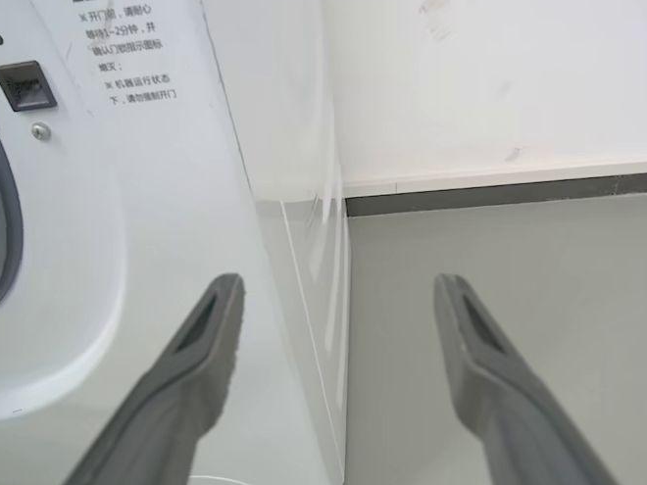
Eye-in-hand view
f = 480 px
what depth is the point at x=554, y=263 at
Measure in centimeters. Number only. 77.6
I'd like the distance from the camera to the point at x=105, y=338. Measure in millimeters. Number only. 318
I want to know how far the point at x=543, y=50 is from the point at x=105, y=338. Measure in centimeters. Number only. 74.4
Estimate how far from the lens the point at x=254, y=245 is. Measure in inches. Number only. 10.2
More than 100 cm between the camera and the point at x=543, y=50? No.
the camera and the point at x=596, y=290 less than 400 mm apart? No.
